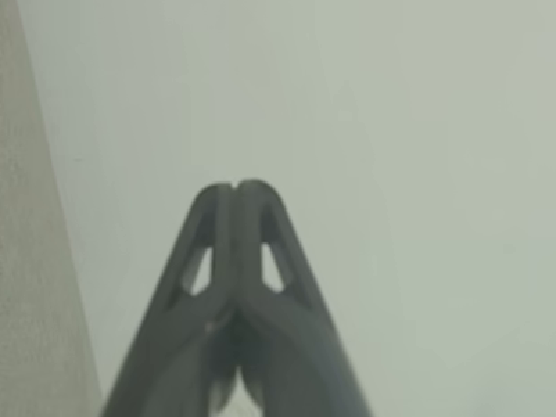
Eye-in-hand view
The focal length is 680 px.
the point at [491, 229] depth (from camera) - 78 centimeters
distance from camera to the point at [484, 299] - 85 centimeters
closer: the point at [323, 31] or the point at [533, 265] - the point at [323, 31]
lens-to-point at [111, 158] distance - 70 centimeters
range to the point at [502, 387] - 90 centimeters
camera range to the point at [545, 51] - 64 centimeters
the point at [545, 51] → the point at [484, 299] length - 33 centimeters
